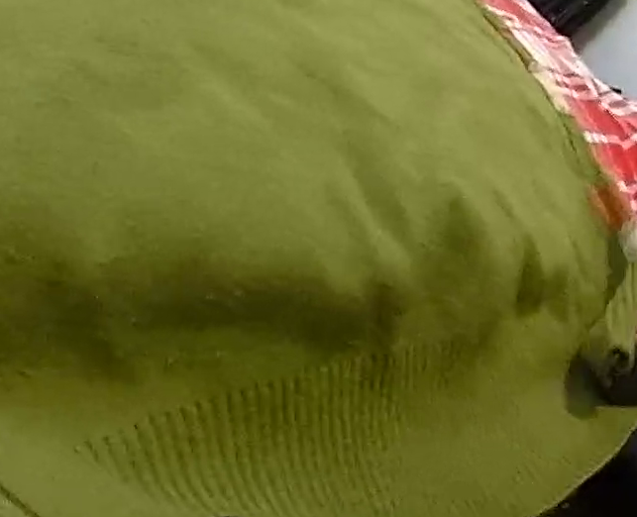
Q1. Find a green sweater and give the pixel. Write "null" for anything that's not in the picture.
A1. (133, 103)

